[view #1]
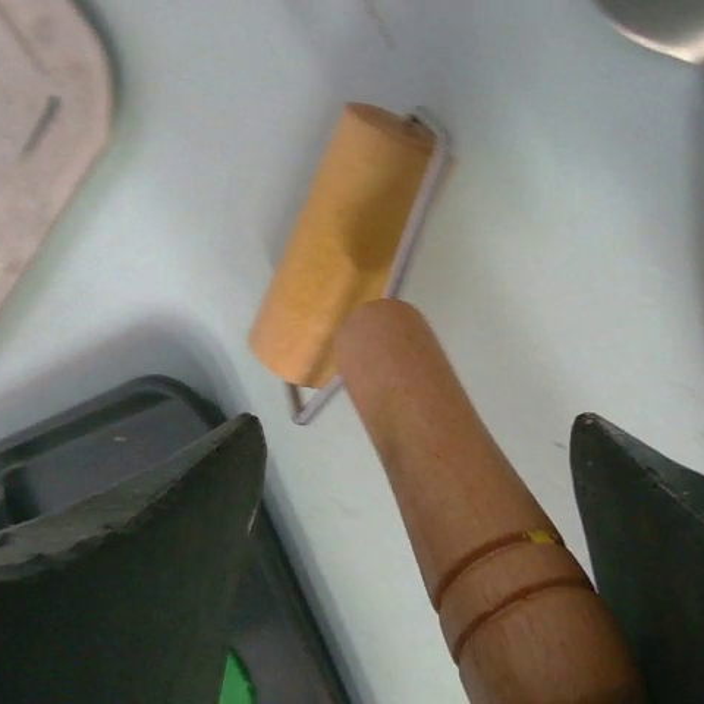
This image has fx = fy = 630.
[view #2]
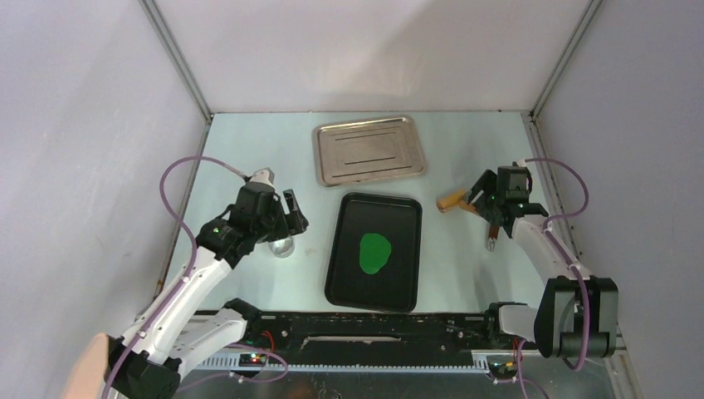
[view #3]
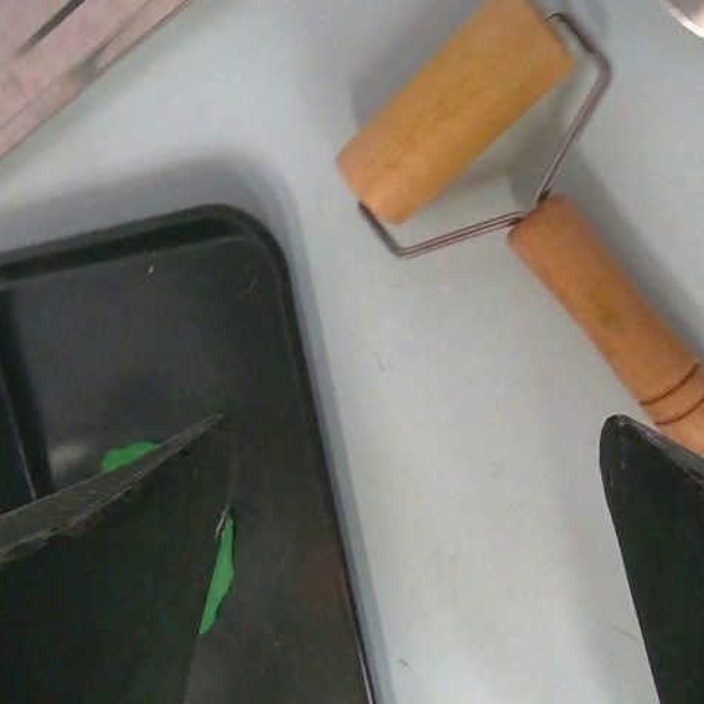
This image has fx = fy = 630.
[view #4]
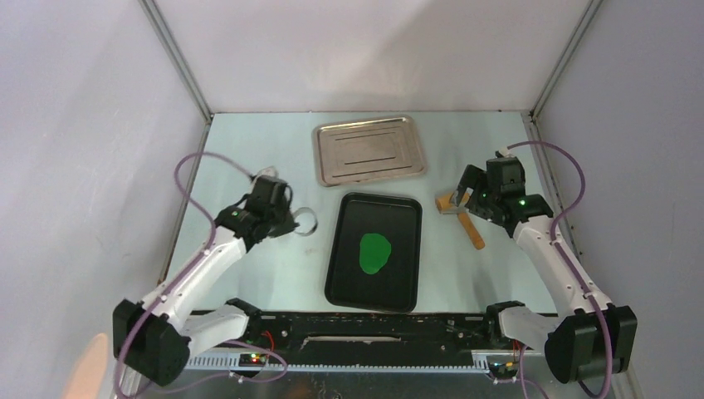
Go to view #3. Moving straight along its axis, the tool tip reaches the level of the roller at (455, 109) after 0.137 meters.
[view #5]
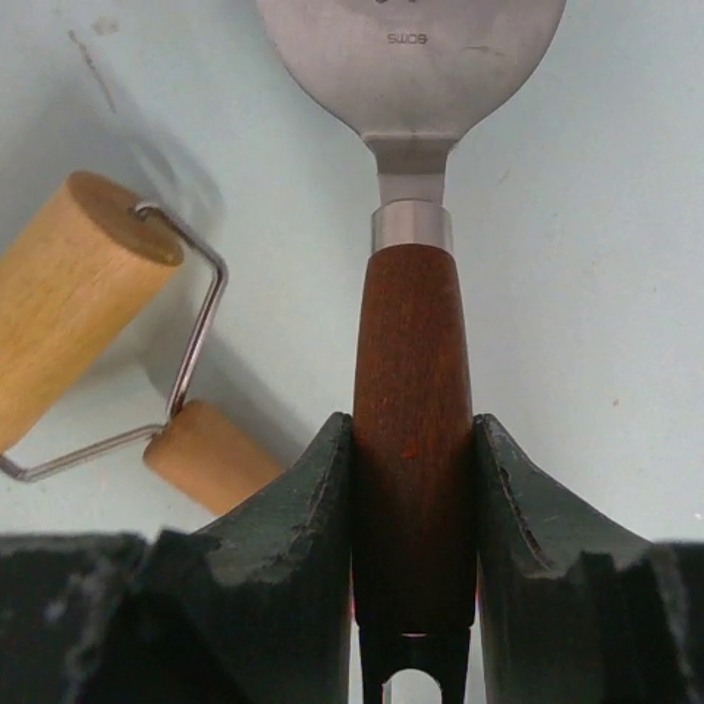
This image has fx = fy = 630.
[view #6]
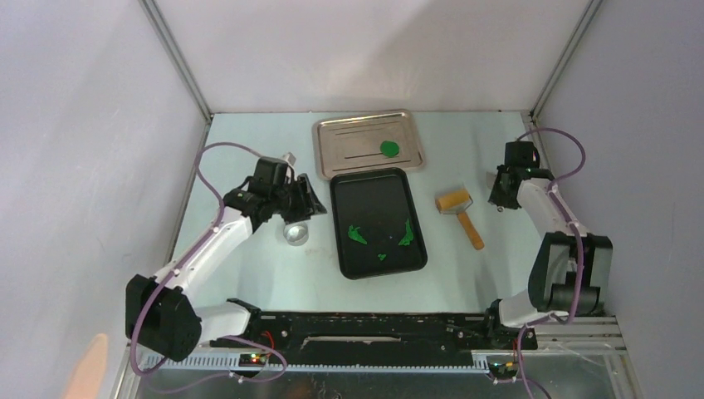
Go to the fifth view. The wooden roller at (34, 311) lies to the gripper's left.
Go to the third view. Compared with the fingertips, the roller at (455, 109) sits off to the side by 0.014 meters right.
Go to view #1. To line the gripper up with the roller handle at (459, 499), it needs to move 0.008 meters right.
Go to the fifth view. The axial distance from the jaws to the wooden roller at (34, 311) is 0.044 meters.
